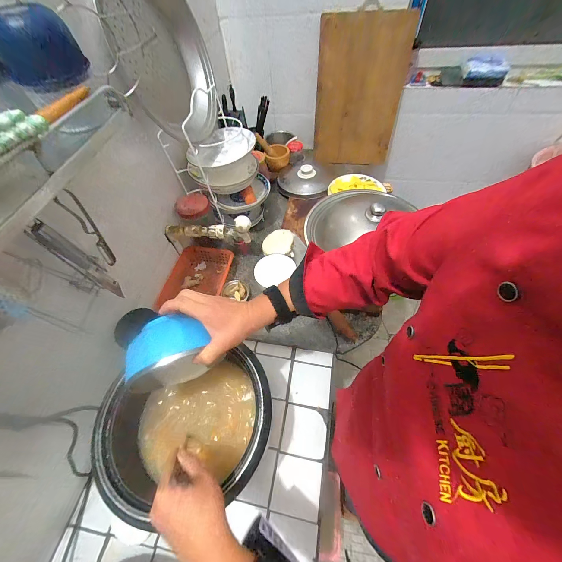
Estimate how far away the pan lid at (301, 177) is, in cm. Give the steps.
Opposite edges: (277, 185), (332, 177)
True size ≈ 21.9 cm
Size in the image = √((332 - 277)² + (185 - 177)²) = 56 px
Focal length ≈ 250 px
Distance from the camera = focal length × true size / size in the image = 250 × 21.9 / 56 = 97.8 cm
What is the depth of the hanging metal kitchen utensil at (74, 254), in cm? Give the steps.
Opposite edges: (29, 226), (124, 297)
True size ≈ 20.7 cm
Size in the image = √((124 - 29)² + (297 - 226)²) = 119 px
Distance from the camera = focal length × true size / size in the image = 250 × 20.7 / 119 = 43.5 cm
